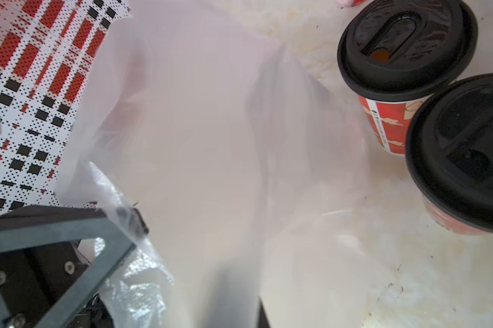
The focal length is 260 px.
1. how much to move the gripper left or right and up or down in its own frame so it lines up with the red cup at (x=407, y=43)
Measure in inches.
right by 4.8 inches / up by 2.5 inches
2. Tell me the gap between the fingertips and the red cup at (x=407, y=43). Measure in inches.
7.5 inches
